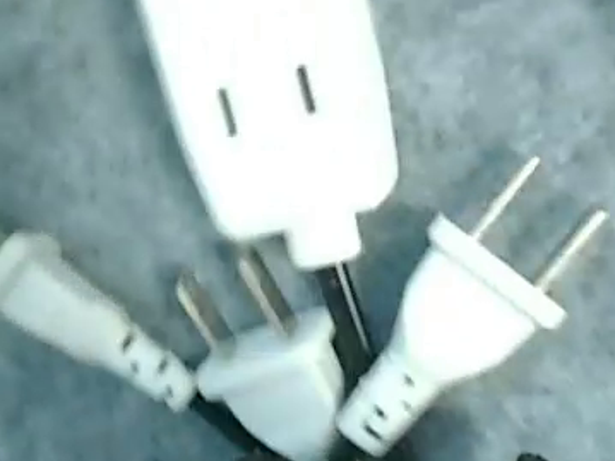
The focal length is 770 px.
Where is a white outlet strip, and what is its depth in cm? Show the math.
Location: (256, 16)
Edges: (172, 109), (380, 65)
Span in pixels = √((380 - 172)² + (109 - 65)²) = 213 px
True span ≈ 3.3 cm
Depth = focal length · true span / span in pixels = 770 · 3.3 / 213 = 11.9 cm
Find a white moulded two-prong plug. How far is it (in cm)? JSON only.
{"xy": [274, 372], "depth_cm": 13.6}
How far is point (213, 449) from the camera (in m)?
0.157
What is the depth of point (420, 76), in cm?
13.1
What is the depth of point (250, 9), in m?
0.114
